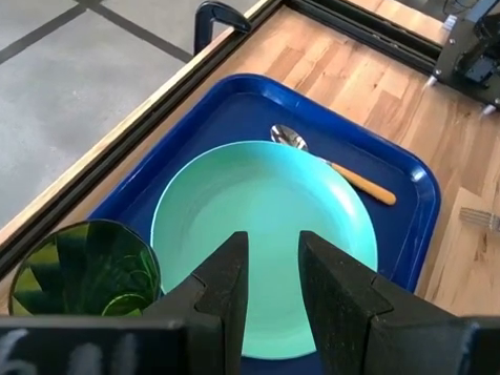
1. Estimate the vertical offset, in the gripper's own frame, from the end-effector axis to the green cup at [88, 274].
down: 4.1 inches
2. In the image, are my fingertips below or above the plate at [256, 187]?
below
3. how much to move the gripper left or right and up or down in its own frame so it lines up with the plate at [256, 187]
right: 0.1 inches and down: 3.7 inches
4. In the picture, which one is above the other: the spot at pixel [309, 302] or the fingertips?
the fingertips
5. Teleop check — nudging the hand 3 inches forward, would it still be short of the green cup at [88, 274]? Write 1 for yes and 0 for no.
1
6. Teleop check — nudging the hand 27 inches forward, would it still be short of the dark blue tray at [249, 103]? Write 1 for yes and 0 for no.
0
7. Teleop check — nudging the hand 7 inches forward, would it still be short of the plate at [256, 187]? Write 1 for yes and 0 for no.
1
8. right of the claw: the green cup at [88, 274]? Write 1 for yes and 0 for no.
0
